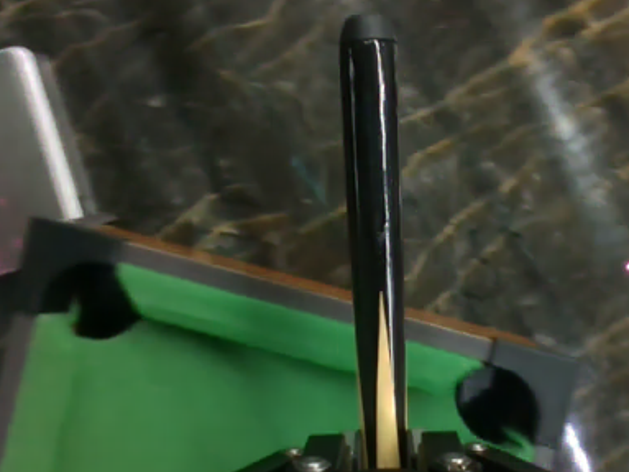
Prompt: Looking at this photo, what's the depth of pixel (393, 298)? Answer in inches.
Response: Pixel (393, 298) sits about 6.1 inches away.

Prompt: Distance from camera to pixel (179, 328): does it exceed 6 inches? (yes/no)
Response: Yes.

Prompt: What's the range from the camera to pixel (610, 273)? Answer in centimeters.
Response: Its depth is about 37.1 centimeters.

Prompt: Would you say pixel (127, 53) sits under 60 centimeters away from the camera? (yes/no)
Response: Yes.

